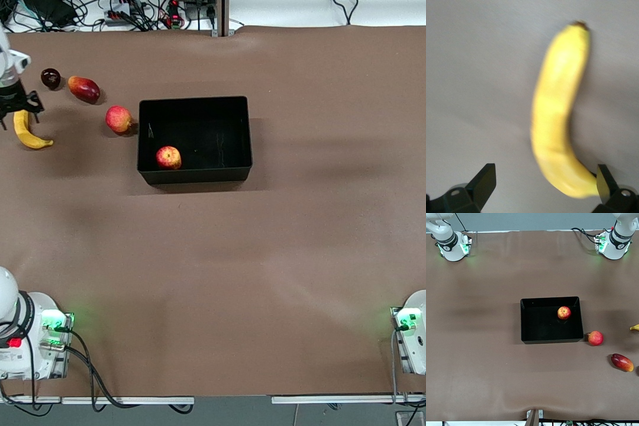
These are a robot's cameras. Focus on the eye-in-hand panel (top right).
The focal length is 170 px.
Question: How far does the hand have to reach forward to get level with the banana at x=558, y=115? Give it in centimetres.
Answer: About 0.7 centimetres

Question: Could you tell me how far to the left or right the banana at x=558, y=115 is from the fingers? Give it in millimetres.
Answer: Right by 11 millimetres

